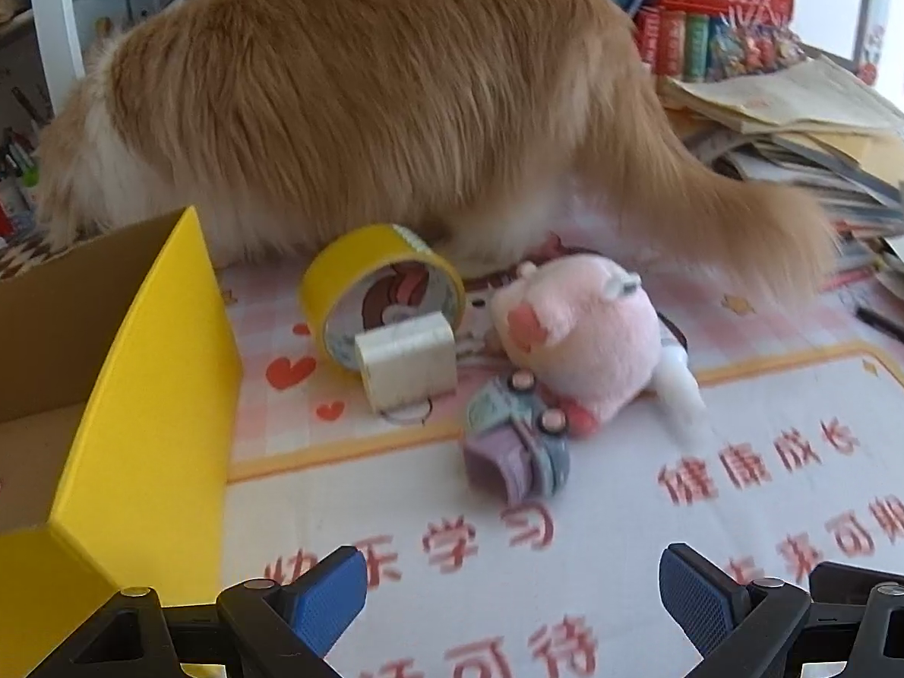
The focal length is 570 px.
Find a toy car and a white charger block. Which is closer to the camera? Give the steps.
Toy car: at (517, 454), depth ~ 24.7 cm
White charger block: at (407, 359), depth ~ 29.1 cm
Compare the depths: 24.7 < 29.1
Closer: toy car
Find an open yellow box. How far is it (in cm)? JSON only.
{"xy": [134, 378], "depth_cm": 18.0}
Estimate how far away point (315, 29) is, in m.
0.27
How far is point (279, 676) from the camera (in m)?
0.07
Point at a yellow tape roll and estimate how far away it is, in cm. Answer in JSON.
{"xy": [380, 290], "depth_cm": 32.8}
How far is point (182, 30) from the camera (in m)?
0.27
